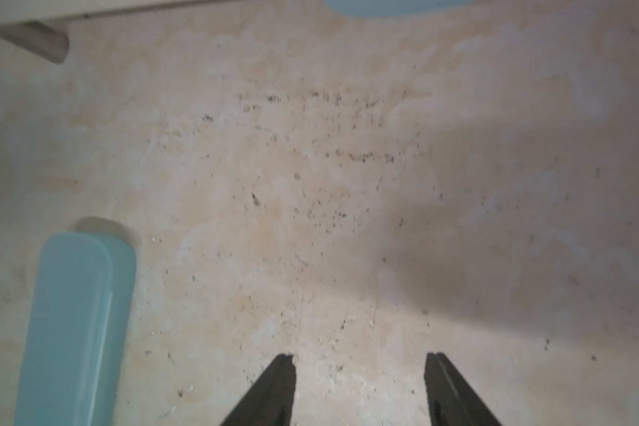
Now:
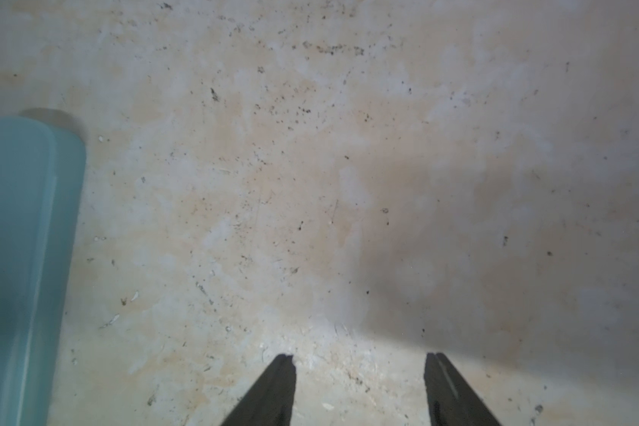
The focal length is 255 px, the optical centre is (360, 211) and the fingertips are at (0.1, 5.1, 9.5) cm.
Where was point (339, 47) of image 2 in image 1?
[370, 155]
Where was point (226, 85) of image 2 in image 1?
[265, 190]
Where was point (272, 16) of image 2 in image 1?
[305, 126]
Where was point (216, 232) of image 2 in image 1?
[263, 328]
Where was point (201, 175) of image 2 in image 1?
[247, 274]
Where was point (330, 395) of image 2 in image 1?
out of view
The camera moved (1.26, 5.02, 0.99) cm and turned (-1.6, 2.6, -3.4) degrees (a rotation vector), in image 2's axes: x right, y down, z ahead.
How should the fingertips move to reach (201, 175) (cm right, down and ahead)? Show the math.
Match in image 1: (247, 274)
Lens distortion: small, but non-square pixels can throw off triangulation
Estimated depth ≈ 15.6 cm
Right of the camera = (x - centre x) · depth / focal length = (201 - 360) · 15.6 / 255 = -9.7 cm
Down from the camera = (y - centre y) · depth / focal length = (175 - 211) · 15.6 / 255 = -2.2 cm
From the fingertips = (right, down, depth) - fingertips = (-9.7, -2.2, 15.6) - (0.1, 5.1, 9.5) = (-9.8, -7.3, 6.1) cm
Between the fingers? no
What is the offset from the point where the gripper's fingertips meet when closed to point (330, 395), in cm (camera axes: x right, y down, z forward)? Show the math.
Match in image 1: out of view, so can't triangulate
Estimated depth ≈ 13.6 cm
Right of the camera ≈ -1.6 cm
Down from the camera ≈ 9.1 cm
From the fingertips = (right, down, depth) - fingertips = (-1.6, 9.1, 13.6) - (0.1, 5.1, 9.5) = (-1.7, 4.0, 4.1) cm
Between the fingers? no
